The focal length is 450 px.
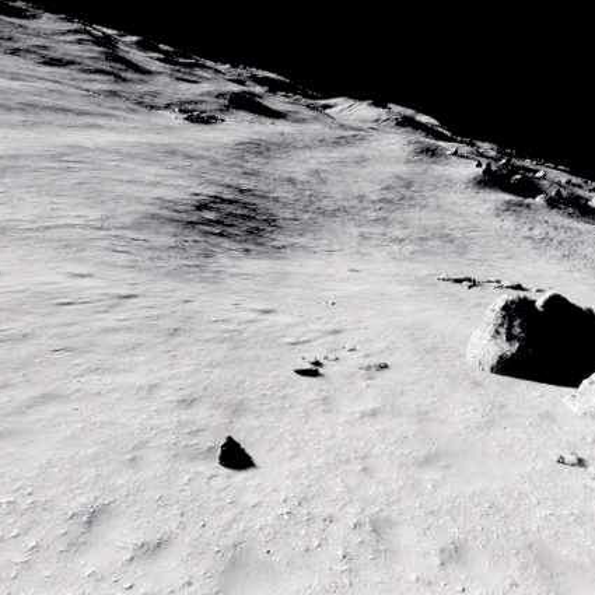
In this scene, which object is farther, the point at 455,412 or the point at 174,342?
the point at 174,342

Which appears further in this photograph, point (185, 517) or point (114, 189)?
point (114, 189)

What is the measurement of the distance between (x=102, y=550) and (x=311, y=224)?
4503 cm

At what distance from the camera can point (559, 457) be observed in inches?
347

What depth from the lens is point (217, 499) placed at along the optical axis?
7.06m

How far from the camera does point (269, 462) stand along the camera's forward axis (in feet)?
26.7

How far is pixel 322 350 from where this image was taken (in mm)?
14568

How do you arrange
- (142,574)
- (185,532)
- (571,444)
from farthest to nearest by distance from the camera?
(571,444)
(185,532)
(142,574)

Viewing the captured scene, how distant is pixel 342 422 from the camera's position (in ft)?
32.6

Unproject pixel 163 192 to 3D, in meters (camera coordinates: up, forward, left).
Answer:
(9.31, 39.49, 12.01)

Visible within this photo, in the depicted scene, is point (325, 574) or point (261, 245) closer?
point (325, 574)

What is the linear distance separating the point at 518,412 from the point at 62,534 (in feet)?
32.4

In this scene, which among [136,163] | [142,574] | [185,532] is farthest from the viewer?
[136,163]

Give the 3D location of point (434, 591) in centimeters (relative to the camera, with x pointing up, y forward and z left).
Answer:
(-375, 574, -174)

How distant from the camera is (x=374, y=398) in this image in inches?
443

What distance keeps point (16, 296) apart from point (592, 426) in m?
17.2

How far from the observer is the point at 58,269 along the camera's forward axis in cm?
1846

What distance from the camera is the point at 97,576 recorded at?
5491mm

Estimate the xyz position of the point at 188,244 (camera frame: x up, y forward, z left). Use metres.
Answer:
(3.35, 28.09, 6.95)

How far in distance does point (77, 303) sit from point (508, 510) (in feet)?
46.1

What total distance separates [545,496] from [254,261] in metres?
23.3

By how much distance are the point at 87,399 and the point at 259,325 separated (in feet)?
25.3

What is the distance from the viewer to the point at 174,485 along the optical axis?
7.25 metres
